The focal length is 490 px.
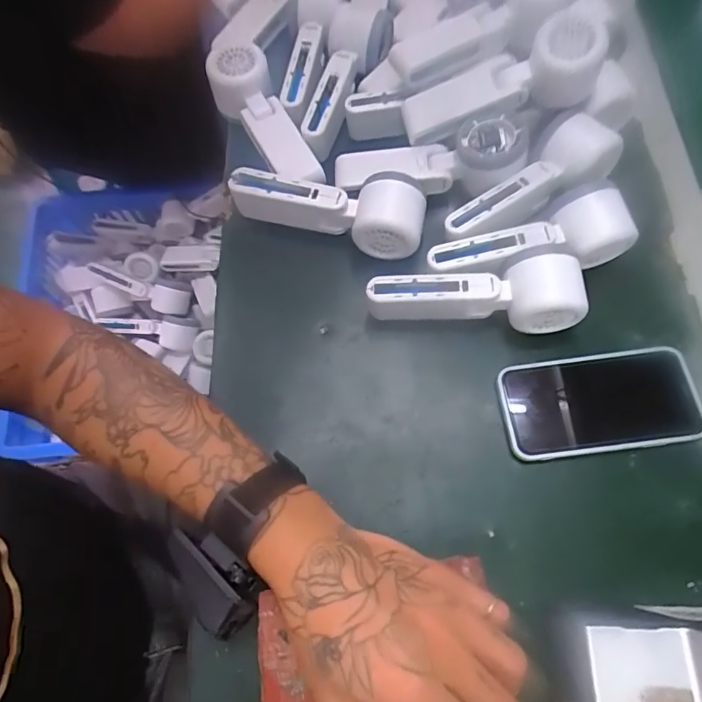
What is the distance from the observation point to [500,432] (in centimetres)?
37.5

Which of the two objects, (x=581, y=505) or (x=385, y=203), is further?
(x=385, y=203)

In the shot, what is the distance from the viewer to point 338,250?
1.412 feet

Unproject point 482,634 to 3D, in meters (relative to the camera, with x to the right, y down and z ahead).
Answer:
(0.070, 0.151, 0.262)

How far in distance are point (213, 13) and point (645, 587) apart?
1.931ft

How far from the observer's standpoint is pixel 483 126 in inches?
15.82

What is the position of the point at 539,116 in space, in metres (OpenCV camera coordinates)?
(0.161, -0.199, 0.419)

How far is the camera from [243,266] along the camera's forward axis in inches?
16.80

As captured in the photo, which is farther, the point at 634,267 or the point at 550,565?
the point at 634,267

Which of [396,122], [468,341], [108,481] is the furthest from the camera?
[108,481]

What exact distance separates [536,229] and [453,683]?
31.0cm

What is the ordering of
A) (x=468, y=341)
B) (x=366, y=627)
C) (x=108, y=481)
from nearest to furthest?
1. (x=366, y=627)
2. (x=468, y=341)
3. (x=108, y=481)

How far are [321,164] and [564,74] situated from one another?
21.3cm

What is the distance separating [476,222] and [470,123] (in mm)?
84

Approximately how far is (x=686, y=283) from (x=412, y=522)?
298 millimetres

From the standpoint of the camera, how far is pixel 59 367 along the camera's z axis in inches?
12.76

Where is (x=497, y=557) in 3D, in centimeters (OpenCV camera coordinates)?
(10.4, 14.7, 35.0)

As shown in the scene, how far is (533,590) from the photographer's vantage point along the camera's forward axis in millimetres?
339

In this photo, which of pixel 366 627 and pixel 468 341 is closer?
pixel 366 627

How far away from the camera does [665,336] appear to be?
0.391 meters

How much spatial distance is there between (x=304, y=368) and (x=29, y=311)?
0.638 ft

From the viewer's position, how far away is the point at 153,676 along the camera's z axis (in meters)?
0.449

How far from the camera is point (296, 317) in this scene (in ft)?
1.360
